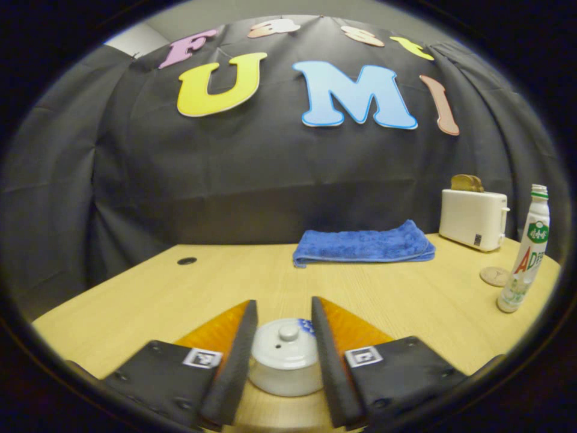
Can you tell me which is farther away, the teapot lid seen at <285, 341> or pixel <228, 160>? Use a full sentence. Of the teapot lid seen at <285, 341> and pixel <228, 160>, the one farther from the camera is pixel <228, 160>.
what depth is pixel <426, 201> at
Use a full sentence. From where the picture was taken, pixel <426, 201> is about 53.8 cm away.
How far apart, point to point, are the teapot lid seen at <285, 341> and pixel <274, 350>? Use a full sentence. Pixel <274, 350> lies at a distance from the teapot lid seen at <285, 341> of about 1.1 cm.
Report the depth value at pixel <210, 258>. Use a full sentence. As far as I can tell, pixel <210, 258> is 49.9 cm from the camera.
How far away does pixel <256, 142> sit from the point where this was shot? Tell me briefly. The depth of pixel <256, 142> is 52.5 cm.
